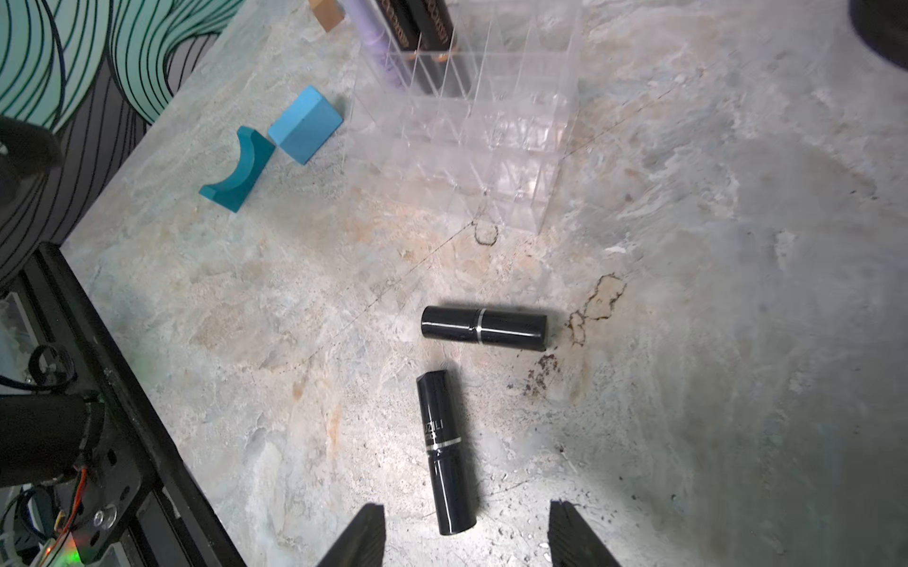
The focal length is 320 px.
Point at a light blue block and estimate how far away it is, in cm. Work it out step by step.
Location: (310, 121)
Edge pixels: (283, 150), (327, 101)
Apparent span = sqrt((327 - 283)^2 + (150 - 101)^2) = 66 px
True span ≈ 5.1 cm
Depth = focal length * true span / apparent span = 320 * 5.1 / 66 = 24.7 cm
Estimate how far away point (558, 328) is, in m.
0.180
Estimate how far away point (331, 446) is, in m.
0.216
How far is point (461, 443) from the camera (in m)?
0.188
